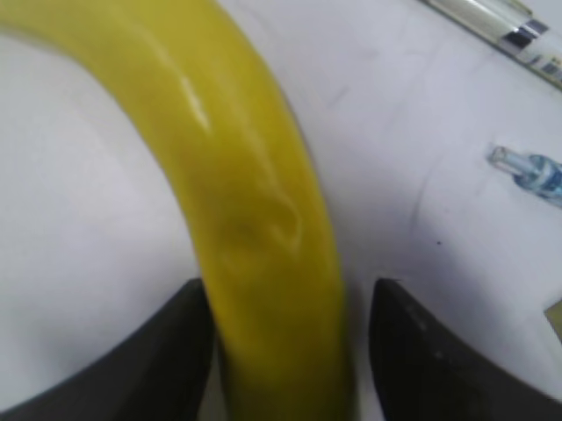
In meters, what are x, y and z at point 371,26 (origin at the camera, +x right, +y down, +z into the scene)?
(0.027, -0.050, 0.128)

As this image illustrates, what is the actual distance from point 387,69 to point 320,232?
0.06 m

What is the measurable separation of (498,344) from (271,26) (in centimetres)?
11.7

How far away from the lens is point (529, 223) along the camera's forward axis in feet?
0.44

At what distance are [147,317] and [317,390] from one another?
0.05 meters

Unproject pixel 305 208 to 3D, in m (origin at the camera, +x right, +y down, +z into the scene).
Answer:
(0.006, 0.003, 0.103)

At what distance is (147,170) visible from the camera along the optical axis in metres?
0.12

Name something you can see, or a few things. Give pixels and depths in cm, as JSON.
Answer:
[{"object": "banana", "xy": [263, 219], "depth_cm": 9.9}]

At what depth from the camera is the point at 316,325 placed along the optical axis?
0.338ft

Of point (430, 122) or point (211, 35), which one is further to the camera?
point (430, 122)

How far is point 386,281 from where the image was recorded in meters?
0.11

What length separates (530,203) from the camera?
0.437 ft

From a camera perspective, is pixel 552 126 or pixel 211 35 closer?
pixel 211 35

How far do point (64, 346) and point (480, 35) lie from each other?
15.0 cm

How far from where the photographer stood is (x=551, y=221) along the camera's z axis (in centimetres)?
13.4

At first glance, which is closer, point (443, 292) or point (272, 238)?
point (272, 238)

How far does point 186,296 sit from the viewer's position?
10.4 cm

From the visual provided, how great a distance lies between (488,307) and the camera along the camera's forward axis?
133mm
